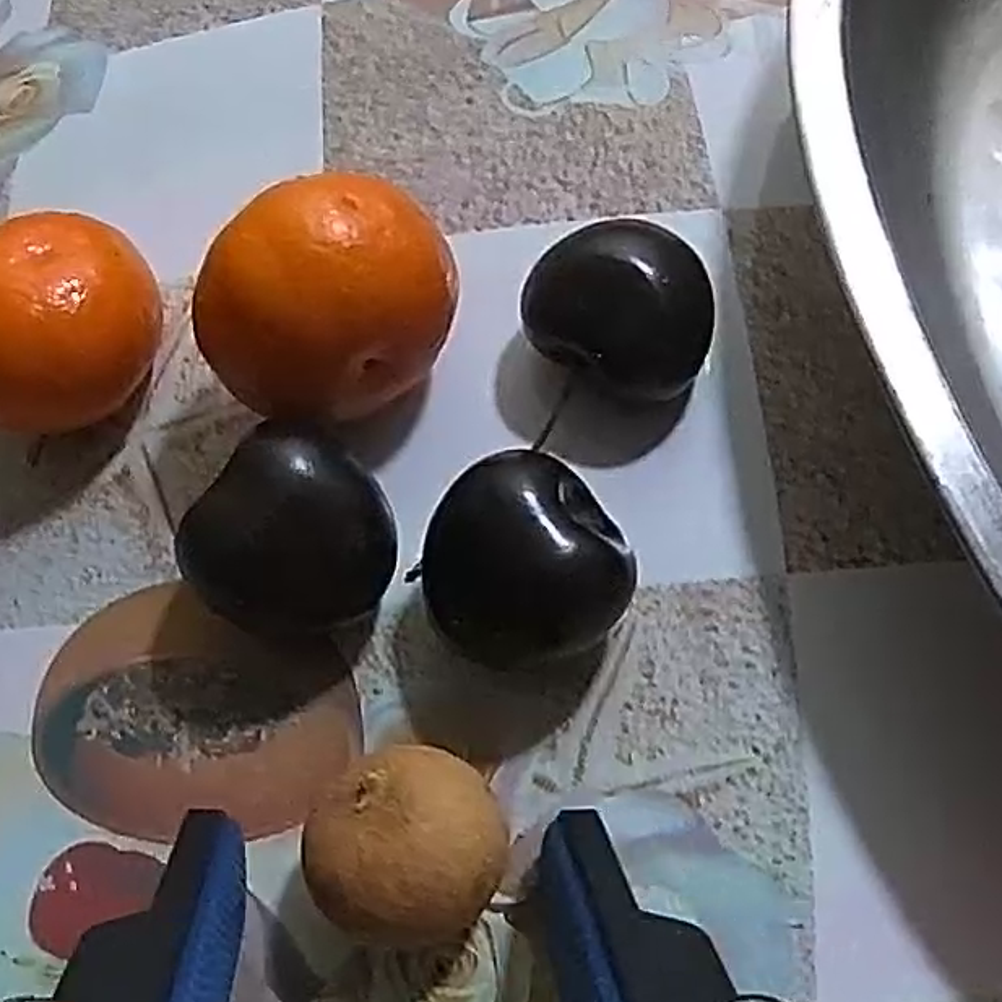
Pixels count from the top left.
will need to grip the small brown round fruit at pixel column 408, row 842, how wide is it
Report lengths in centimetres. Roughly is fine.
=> 2 cm
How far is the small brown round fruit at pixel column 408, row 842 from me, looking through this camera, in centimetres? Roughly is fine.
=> 11 cm
